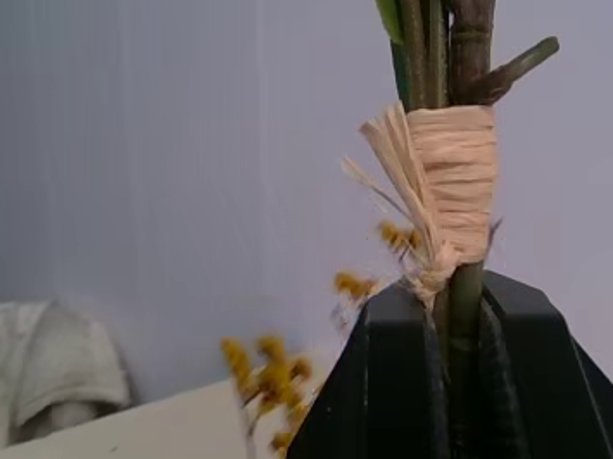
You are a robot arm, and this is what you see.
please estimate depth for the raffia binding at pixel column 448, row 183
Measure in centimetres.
The distance from the camera to the raffia binding at pixel column 448, row 183 is 8.5 cm.

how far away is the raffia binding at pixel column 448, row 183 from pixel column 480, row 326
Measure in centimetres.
distance from pixel column 480, row 326 to the raffia binding at pixel column 448, row 183 is roughly 1.8 cm

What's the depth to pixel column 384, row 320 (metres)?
The estimated depth of pixel column 384, row 320 from the camera is 0.077 m.

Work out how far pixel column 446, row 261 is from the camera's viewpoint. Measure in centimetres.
Pixel column 446, row 261 lies at roughly 8.6 cm from the camera.

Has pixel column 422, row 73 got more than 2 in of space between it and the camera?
yes

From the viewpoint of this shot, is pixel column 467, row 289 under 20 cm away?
yes

